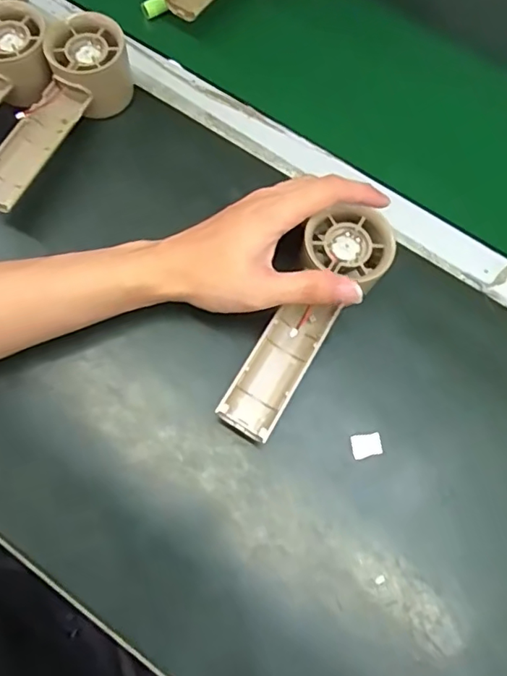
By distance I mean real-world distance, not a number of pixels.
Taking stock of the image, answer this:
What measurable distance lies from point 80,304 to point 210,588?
0.593 ft

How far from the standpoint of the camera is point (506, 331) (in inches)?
14.84

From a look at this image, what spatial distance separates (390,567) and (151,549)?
140mm

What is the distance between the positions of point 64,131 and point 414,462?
13.00 inches

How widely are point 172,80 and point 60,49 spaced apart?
94mm

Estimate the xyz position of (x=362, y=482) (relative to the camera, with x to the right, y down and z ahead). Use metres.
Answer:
(0.067, 0.085, 0.353)

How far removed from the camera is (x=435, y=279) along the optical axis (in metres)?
0.38

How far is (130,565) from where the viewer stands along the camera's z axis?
0.34m

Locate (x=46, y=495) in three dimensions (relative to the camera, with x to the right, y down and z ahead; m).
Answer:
(-0.123, 0.089, 0.340)

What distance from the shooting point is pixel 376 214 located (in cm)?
33.9

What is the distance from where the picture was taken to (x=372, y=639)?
13.07 inches

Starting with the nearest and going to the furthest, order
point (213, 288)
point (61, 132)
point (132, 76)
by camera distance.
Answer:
point (213, 288) < point (61, 132) < point (132, 76)

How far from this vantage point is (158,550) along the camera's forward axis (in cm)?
34.0

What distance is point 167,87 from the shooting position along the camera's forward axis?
0.42m

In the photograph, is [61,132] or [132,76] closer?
[61,132]

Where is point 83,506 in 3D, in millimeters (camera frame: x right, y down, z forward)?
(-101, 96, 341)

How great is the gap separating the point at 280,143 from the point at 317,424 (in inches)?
8.50

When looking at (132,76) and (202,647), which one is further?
(132,76)

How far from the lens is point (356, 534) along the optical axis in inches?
13.62

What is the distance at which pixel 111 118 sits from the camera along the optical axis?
410mm

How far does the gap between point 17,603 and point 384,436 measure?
329mm

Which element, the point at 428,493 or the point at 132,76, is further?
the point at 132,76

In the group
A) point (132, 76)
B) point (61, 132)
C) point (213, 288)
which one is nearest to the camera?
point (213, 288)
